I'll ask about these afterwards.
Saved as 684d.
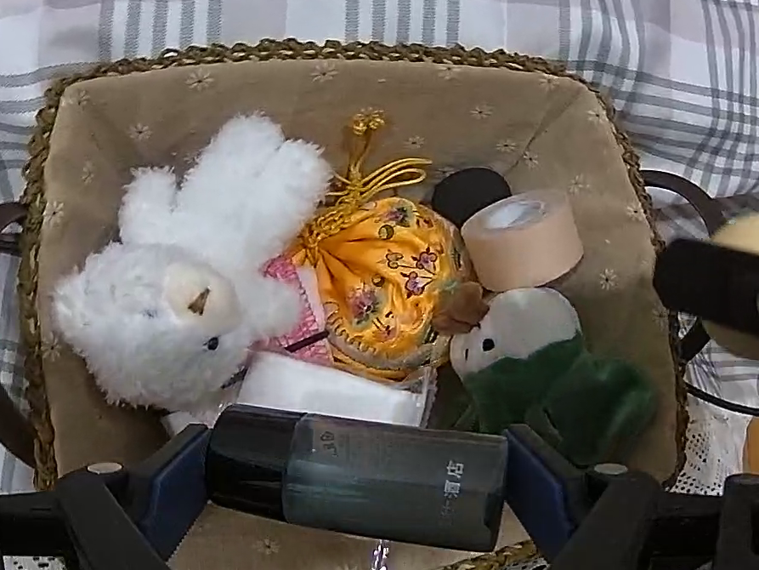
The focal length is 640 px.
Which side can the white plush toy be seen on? left
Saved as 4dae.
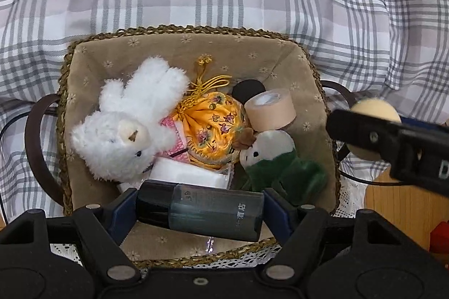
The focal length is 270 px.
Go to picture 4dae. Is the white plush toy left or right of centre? left
